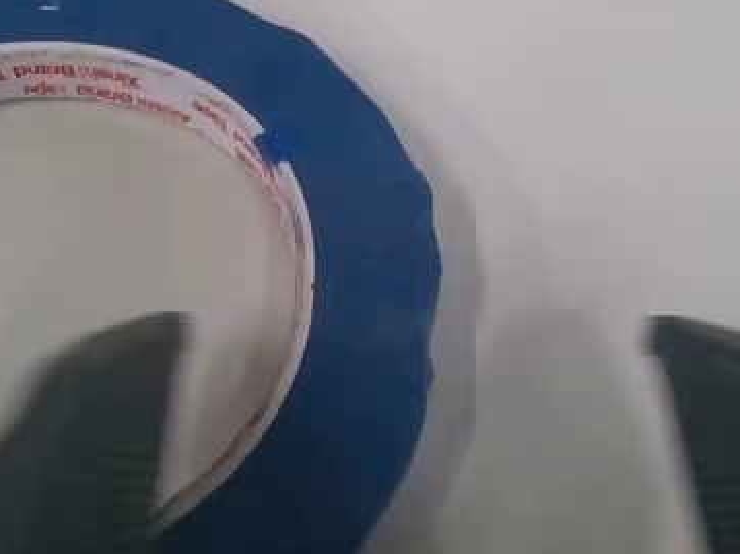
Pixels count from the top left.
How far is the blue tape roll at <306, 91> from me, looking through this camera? Roughly 13.2 centimeters.
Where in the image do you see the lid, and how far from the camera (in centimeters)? I can't tell, because I don't see any lid.
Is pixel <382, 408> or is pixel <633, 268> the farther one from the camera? Pixel <633, 268>.
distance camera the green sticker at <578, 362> I'd need a view that shows the green sticker, and this one doesn't.
